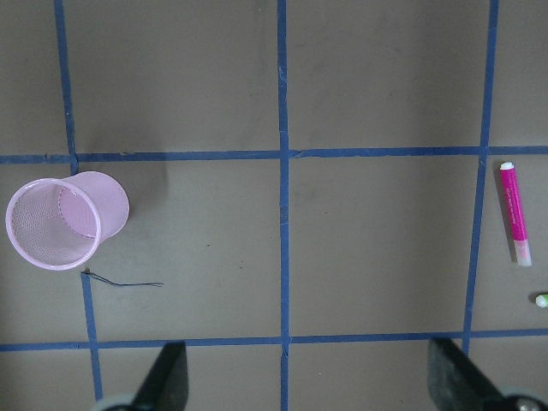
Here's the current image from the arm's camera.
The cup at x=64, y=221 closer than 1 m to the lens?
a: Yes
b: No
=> a
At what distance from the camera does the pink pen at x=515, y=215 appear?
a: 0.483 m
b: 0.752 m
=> a
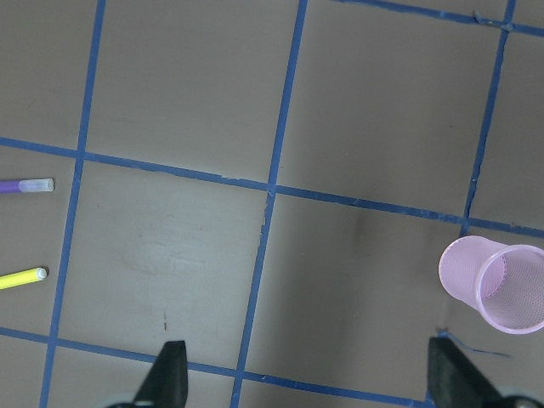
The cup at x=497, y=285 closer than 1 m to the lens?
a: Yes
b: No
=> a
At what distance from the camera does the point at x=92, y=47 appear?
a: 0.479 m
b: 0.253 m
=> a
